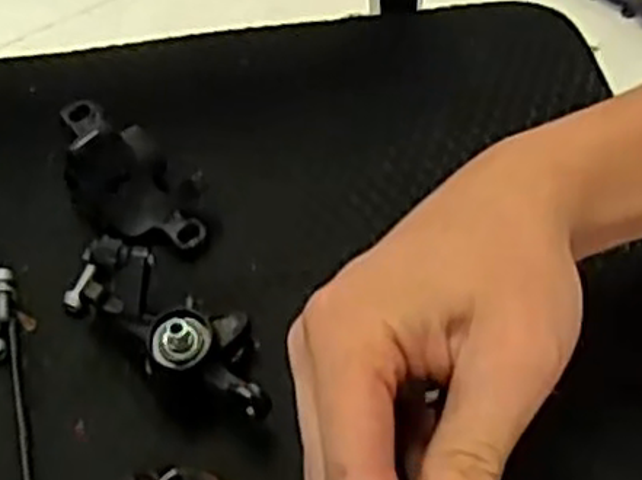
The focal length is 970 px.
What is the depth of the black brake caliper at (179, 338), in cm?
36.4
